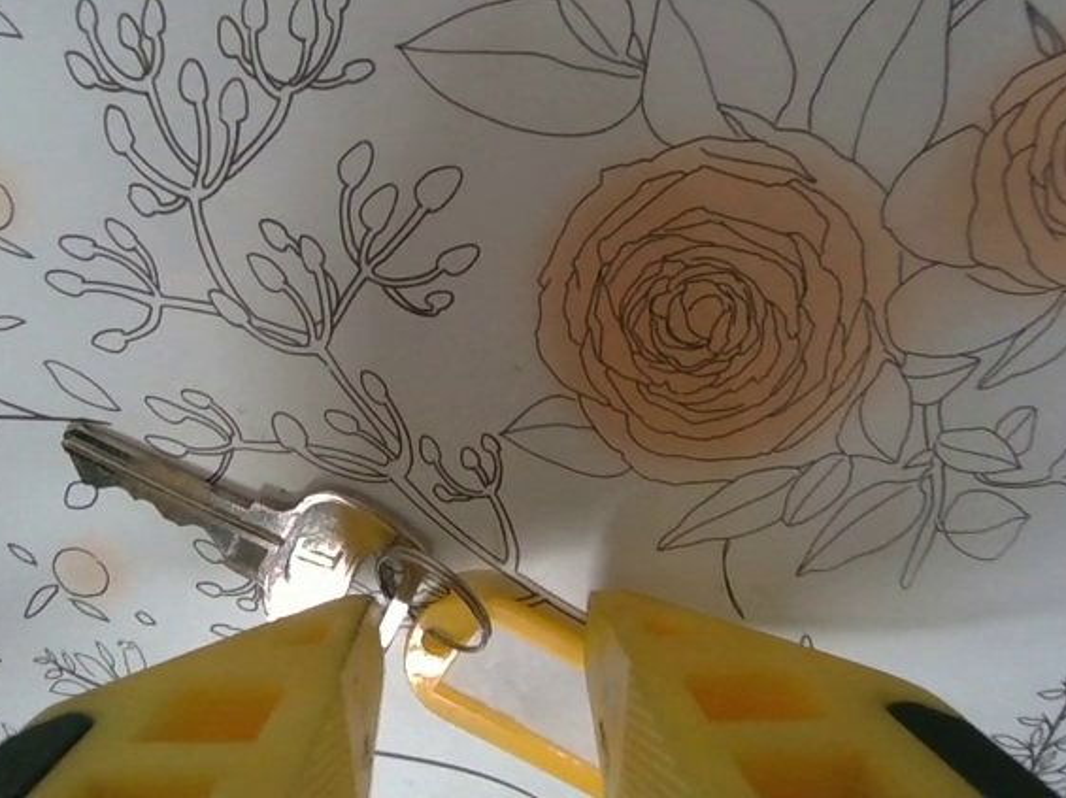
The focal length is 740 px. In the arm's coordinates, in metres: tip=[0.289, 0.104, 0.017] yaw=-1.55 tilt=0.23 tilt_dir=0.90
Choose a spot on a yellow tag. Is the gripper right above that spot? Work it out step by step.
Yellow tag: pixel (508, 702)
Where the gripper would land: (492, 593)
Gap right in the picture ≈ 0.003 m
Gap up in the picture ≈ -0.019 m
Picture right, in the arm's axes = (cos(yaw), sin(yaw)) = (cos(-1.55), sin(-1.55)) = (0.021, -1.000)
Picture up, in the arm's axes = (-sin(yaw), cos(yaw)) = (1.000, 0.021)
Move = gap right × picture right + gap up × picture up = 0.003 × (0.021, -1.000) + (-0.019) × (1.000, 0.021) = (-0.019, -0.003) m
Target = tip + move = (0.289, 0.104) + (-0.019, -0.003) = (0.270, 0.101) m
Distance to move = √((-0.019)² + (-0.003)²) = 0.019 m
Lined up (within 0.02 m)? 0.019 < 0.02, so yes
